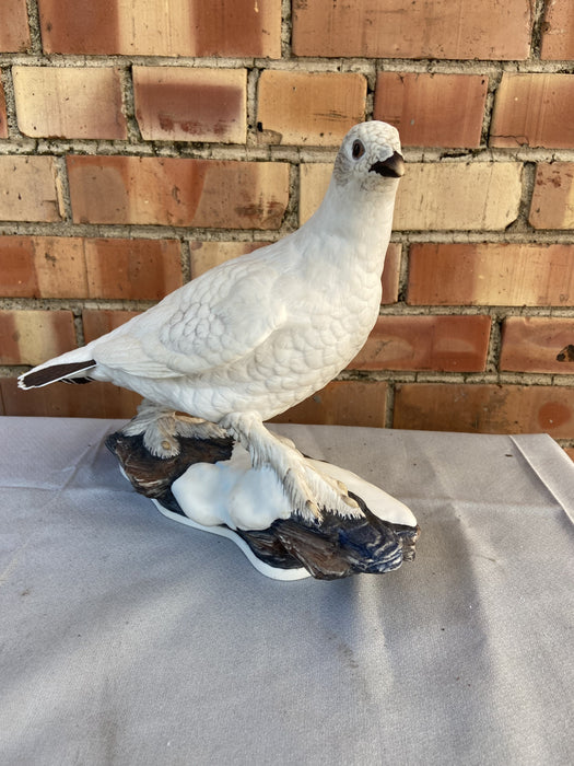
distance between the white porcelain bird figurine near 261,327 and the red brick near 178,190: 26.8 cm
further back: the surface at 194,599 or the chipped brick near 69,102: the chipped brick near 69,102
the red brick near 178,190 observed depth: 73.1 cm
